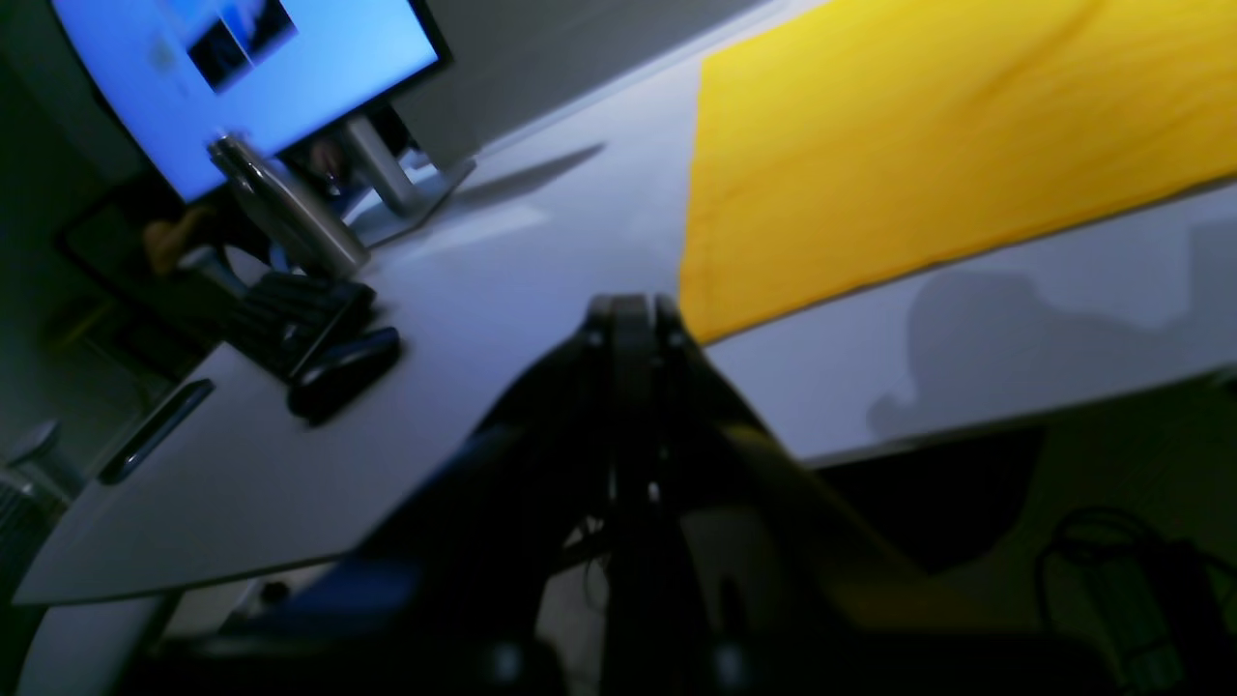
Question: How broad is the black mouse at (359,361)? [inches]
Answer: 2

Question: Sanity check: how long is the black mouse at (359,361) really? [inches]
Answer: 4

